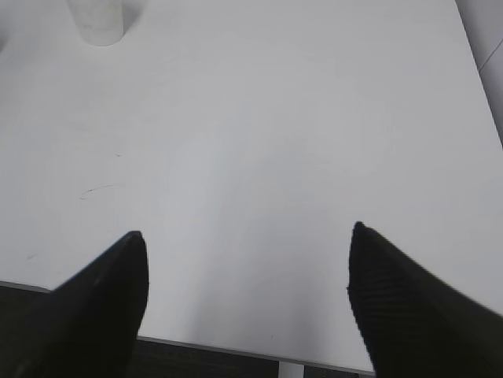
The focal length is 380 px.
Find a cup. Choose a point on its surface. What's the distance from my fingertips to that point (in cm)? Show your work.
Where the fingertips would meet: pixel (249, 255), depth ≈ 12.1 cm
Cup: pixel (97, 20), depth ≈ 44.9 cm
Ahead = object depth − fingertip depth = 44.9 − 12.1 = 32.8 cm
Right of the fingertips ≈ -17.9 cm
Down from the fingertips ≈ -20.4 cm
Straight-line distance = √(ahead² + right² + down²) = √(32.8² + (-17.9)² + (-20.4)²) = 42.6 cm
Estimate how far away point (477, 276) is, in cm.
36.6
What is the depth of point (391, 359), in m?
0.09
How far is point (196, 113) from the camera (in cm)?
43.9
